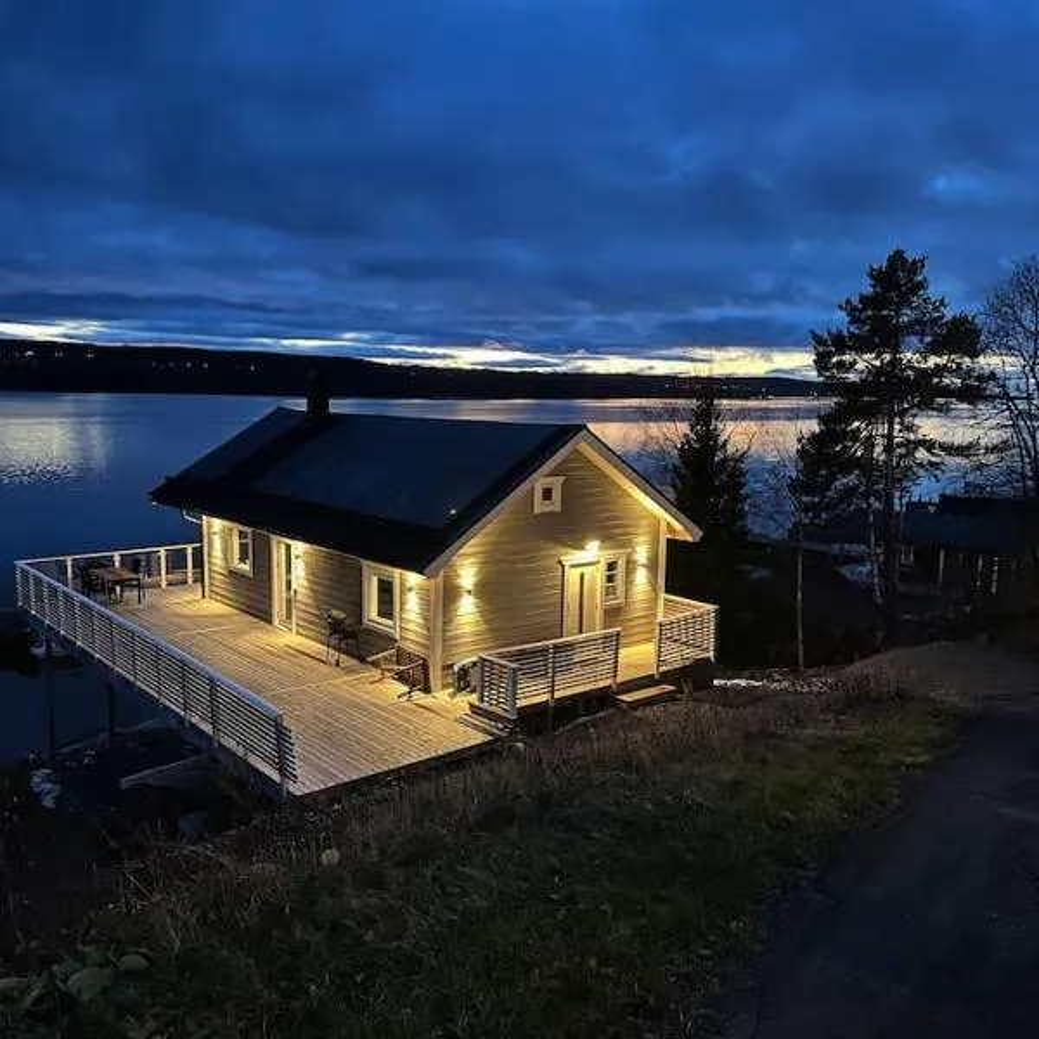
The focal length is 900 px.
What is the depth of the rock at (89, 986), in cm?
450.0
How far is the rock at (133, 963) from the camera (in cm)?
491.4
